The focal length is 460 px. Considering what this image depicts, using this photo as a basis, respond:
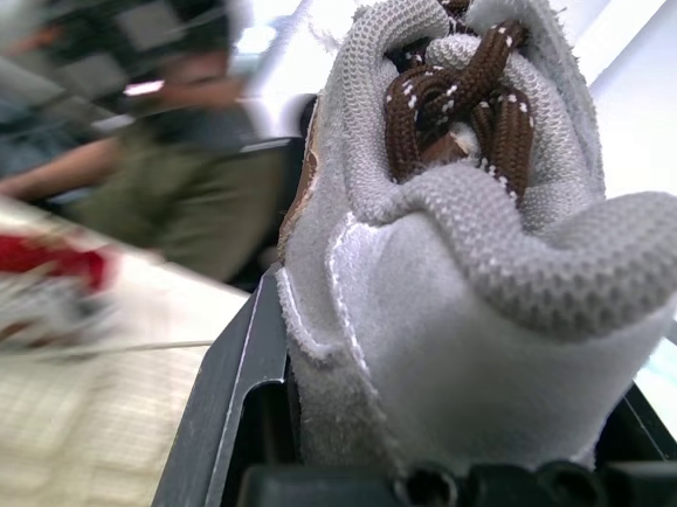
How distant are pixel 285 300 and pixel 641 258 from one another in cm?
4.9

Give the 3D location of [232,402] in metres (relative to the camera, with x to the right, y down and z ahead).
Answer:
(-0.014, 0.020, 0.061)

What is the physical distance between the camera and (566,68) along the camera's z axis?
0.07 m

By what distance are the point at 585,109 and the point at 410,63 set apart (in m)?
0.03

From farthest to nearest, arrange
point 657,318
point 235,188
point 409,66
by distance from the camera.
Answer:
point 235,188, point 409,66, point 657,318

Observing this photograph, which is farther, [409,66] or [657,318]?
[409,66]

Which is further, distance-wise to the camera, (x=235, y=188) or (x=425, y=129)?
(x=235, y=188)

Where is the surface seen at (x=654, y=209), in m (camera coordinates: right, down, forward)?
(0.039, -0.006, 0.055)

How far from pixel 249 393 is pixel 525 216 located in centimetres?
4.5

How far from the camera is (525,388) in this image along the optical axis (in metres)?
0.06

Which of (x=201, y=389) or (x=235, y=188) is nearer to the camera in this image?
(x=201, y=389)

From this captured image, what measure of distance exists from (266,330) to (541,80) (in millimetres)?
56

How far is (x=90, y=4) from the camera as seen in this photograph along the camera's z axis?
0.644ft

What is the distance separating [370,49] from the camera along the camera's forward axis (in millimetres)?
72

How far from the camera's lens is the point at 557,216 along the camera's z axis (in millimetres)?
61

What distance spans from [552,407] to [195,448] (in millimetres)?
47

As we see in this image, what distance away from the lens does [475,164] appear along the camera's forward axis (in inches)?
2.63

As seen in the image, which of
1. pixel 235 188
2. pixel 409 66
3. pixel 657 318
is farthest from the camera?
pixel 235 188

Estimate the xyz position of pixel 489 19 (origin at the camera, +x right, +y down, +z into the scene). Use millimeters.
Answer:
(25, -40, 76)

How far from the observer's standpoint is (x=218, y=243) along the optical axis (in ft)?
2.95

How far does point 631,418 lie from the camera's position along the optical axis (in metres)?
0.07

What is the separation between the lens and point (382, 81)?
0.07 m
